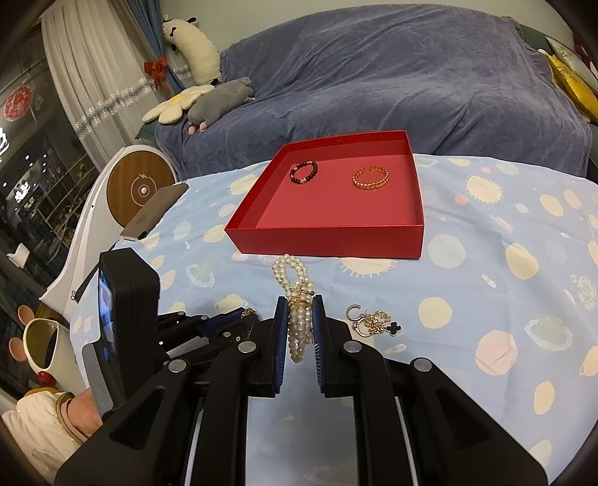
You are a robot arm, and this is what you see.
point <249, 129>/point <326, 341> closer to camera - Point <326, 341>.
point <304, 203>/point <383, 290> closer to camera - Point <383, 290>.
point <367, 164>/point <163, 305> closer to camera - Point <163, 305>.
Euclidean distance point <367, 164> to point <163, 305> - 16.0 inches.
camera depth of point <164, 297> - 12.0 inches.
